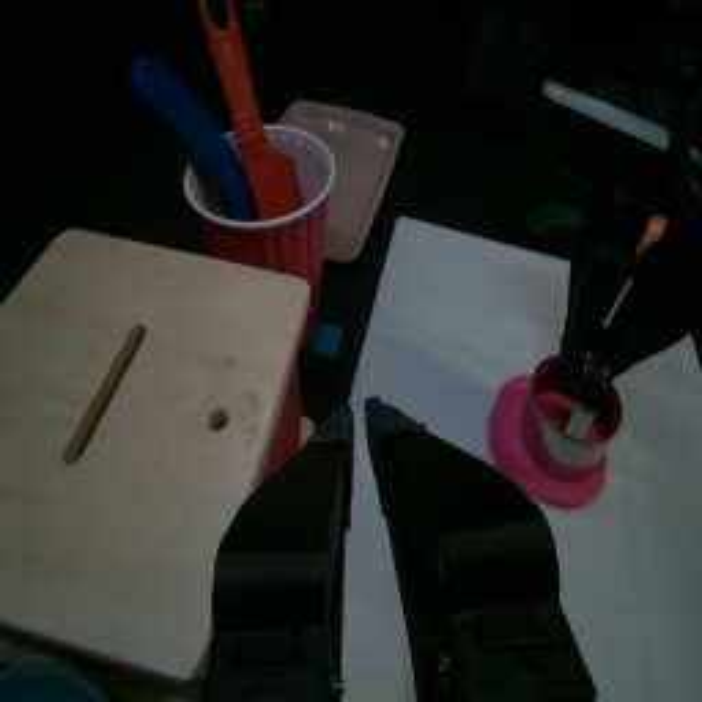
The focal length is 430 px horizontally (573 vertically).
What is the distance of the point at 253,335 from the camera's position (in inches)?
7.80

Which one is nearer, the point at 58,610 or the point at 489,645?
the point at 489,645

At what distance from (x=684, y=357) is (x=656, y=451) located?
8.5cm

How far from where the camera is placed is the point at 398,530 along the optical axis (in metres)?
0.116

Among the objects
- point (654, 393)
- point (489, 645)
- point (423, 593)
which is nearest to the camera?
point (489, 645)

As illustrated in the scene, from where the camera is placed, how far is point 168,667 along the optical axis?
0.430 ft

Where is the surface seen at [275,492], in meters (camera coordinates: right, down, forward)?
(-0.016, 0.022, 0.090)

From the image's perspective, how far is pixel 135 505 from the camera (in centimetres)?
15.6

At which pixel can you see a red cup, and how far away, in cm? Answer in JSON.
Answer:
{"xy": [275, 248], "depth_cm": 25.0}

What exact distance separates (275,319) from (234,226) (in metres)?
0.061

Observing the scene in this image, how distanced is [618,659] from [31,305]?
0.328 meters

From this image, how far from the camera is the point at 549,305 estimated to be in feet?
1.186

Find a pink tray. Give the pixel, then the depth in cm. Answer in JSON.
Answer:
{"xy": [346, 152], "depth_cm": 47.7}

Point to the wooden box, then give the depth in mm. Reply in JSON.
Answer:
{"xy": [138, 412], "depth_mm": 175}

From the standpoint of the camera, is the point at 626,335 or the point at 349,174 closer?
the point at 626,335

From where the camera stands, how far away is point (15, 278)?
0.360 meters

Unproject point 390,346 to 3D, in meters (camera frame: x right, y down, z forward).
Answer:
(0.031, -0.003, 0.333)

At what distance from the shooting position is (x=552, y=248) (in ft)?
1.313

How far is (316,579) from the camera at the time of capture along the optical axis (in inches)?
2.77

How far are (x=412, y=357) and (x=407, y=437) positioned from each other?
0.721 ft
